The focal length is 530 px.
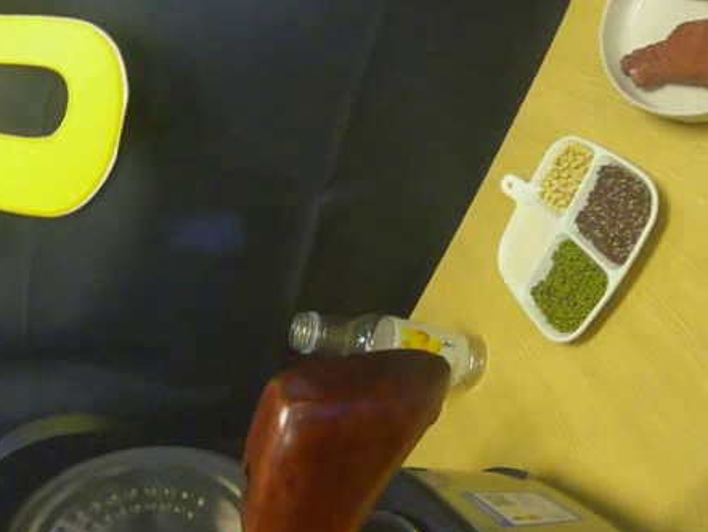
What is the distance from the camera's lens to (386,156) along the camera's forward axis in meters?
0.645

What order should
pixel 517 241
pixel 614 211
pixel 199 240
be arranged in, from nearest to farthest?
pixel 614 211
pixel 517 241
pixel 199 240

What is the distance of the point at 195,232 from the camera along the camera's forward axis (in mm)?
652

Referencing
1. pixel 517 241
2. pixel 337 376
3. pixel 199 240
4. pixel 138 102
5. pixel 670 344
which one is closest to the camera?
pixel 337 376

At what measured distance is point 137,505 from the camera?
246 millimetres

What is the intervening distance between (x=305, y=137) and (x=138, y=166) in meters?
0.214

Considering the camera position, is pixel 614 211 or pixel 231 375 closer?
pixel 614 211

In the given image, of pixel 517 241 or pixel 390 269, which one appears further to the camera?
pixel 390 269

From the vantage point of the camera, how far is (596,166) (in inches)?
15.82

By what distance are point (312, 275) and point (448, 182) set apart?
233 millimetres

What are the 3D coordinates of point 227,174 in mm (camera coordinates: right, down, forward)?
(-157, -134, 631)

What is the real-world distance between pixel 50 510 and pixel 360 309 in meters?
0.552

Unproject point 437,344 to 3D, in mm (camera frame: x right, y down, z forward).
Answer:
(78, 81, 467)

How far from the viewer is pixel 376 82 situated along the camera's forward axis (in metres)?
0.599

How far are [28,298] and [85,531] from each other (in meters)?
0.528

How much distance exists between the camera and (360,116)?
0.618 meters

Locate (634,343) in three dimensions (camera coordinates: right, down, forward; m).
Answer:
(0.206, 0.056, 0.333)

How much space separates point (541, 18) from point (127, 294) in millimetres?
700

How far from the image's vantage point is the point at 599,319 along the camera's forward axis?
0.376 m

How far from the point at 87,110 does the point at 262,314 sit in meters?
0.396

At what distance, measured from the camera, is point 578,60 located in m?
0.476

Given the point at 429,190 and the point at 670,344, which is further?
the point at 429,190

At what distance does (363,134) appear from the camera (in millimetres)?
628
